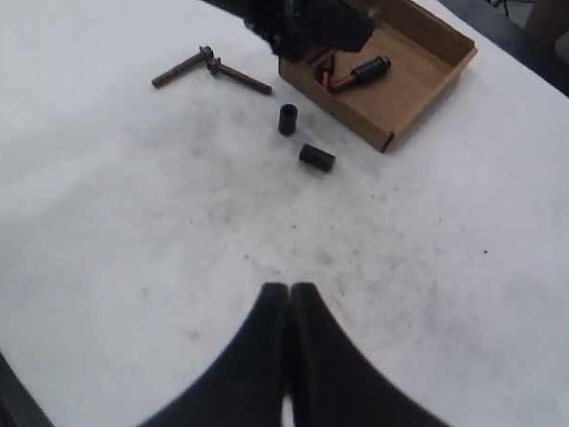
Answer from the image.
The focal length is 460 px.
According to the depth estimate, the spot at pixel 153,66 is 507 mm from the camera.
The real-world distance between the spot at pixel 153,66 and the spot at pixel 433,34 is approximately 314 mm.
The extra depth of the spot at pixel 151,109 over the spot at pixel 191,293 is 67 mm.
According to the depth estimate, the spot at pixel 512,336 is 419 mm from the camera.
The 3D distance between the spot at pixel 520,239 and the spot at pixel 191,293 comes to 317 mm.
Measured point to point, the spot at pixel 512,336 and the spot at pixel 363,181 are 194 mm apart.
